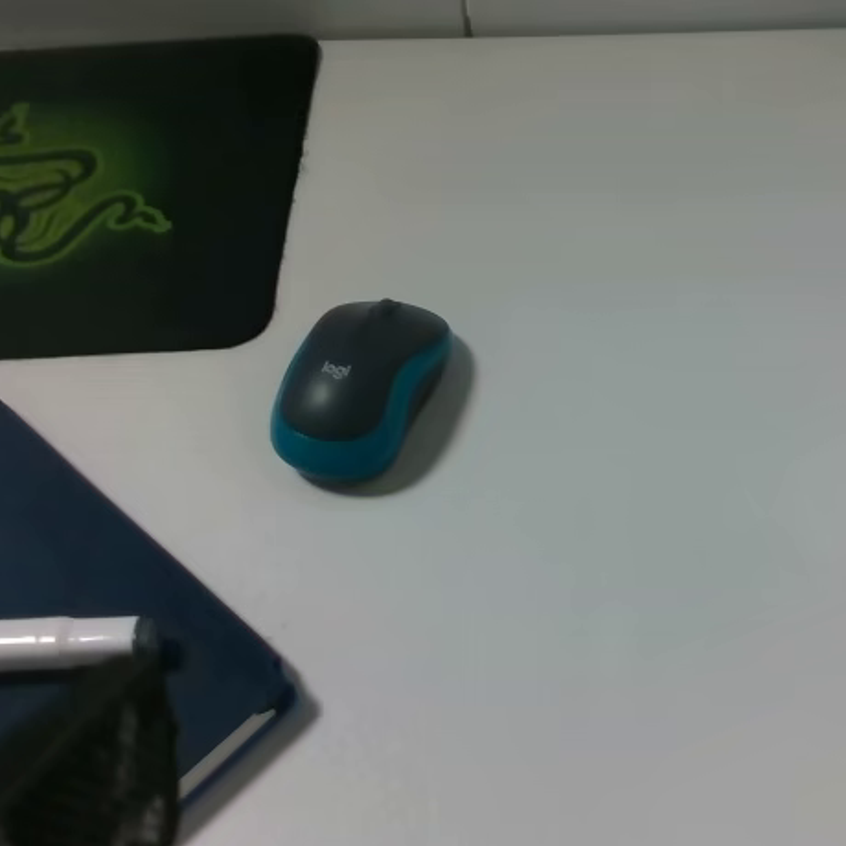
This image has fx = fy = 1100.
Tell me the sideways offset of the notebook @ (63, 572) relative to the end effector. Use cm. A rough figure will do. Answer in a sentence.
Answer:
Relative to the jaws, the side-to-side position of the notebook @ (63, 572) is 19 cm to the left.
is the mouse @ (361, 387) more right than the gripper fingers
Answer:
no
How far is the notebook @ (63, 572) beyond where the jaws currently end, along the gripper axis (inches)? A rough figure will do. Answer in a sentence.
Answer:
In the gripper's forward direction, the gap from the tips to the notebook @ (63, 572) measures 11 in.
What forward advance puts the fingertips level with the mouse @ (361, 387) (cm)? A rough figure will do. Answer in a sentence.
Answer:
The remaining forward travel before the fingers are even with the mouse @ (361, 387) is 31 cm.
